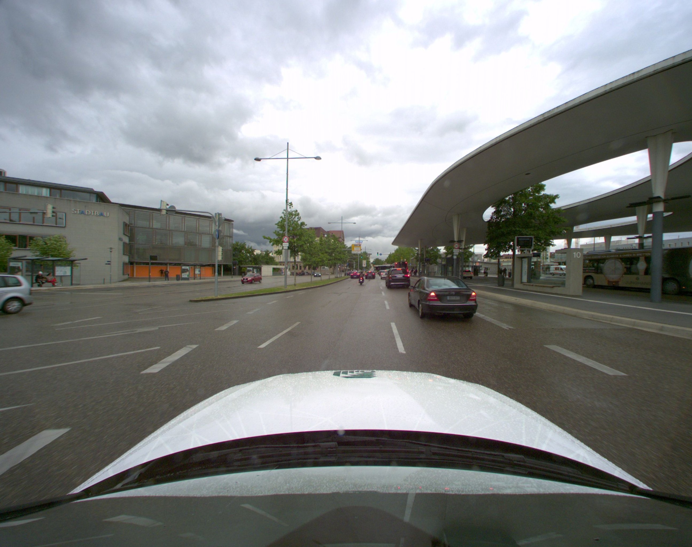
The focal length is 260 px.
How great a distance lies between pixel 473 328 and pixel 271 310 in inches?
307

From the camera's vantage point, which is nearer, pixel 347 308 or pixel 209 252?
pixel 347 308

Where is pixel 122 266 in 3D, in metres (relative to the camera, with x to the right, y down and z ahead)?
(-36.13, -0.92, 40.91)

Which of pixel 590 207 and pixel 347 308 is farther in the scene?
pixel 590 207

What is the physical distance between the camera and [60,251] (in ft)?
97.0

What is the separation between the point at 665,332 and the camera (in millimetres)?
6104

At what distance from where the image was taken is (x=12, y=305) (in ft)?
34.7

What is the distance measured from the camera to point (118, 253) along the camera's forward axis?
3875 centimetres

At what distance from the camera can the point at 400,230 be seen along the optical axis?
43.3 metres

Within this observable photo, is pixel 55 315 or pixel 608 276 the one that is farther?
pixel 608 276

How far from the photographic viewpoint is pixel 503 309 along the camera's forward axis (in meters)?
10.1

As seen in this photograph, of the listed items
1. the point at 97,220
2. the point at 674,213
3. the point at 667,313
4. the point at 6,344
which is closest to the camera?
the point at 6,344

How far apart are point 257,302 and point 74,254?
39.7 metres

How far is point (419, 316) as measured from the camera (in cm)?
903

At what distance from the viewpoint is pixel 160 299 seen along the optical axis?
1654cm

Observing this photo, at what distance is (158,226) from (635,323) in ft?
213

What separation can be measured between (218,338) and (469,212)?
88.3 feet

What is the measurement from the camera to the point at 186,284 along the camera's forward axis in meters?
37.9

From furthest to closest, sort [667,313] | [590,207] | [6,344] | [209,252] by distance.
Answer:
[209,252]
[590,207]
[667,313]
[6,344]

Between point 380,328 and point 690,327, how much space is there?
7.09 meters

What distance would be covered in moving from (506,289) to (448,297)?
1369cm

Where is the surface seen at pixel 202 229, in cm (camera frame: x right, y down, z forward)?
(-3274, -933, 5713)

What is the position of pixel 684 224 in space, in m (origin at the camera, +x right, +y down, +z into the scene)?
(38.32, -5.35, 29.71)
